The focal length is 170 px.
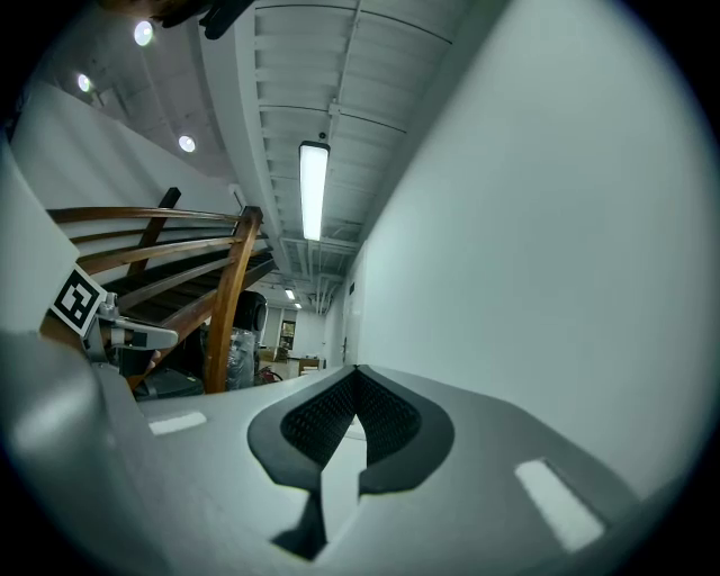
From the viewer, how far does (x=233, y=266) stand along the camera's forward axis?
1.333m

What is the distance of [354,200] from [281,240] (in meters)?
1.154

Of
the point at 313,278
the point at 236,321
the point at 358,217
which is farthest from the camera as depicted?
the point at 313,278

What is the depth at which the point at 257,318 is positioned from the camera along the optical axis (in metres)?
2.530

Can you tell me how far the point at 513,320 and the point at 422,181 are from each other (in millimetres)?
741

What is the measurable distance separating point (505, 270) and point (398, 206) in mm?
828

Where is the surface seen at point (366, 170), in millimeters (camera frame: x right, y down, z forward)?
(79, -1017, 1355)

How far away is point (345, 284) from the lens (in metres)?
2.700

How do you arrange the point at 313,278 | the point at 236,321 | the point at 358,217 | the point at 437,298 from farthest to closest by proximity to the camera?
1. the point at 313,278
2. the point at 236,321
3. the point at 358,217
4. the point at 437,298

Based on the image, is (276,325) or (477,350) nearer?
(477,350)

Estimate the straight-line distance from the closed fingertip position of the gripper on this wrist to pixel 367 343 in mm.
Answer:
1243

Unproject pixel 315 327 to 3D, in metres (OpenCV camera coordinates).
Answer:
(-1.055, 1.092, 4.196)

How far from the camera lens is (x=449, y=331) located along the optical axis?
0.490 metres

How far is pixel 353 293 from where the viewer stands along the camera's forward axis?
2.064 metres

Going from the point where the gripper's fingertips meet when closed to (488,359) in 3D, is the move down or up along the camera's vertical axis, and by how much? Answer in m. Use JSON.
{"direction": "down", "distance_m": 0.127}

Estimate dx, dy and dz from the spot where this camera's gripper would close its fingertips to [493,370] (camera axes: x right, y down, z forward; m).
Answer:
(0.326, 0.149, 0.208)

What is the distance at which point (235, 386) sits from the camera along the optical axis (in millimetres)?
1421

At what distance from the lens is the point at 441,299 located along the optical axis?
55.0cm

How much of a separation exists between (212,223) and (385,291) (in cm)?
327.4

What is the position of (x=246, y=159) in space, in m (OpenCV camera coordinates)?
(-0.850, -0.970, 1.007)

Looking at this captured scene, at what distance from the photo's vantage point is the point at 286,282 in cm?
342.3

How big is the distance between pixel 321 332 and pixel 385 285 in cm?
350.3

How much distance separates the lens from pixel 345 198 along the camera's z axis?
5.580ft

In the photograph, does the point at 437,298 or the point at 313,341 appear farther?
the point at 313,341

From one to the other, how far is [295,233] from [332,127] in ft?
5.373

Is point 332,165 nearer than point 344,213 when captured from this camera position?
Yes

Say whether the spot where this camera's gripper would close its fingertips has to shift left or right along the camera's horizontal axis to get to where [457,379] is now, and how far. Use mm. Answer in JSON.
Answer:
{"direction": "right", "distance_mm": 295}
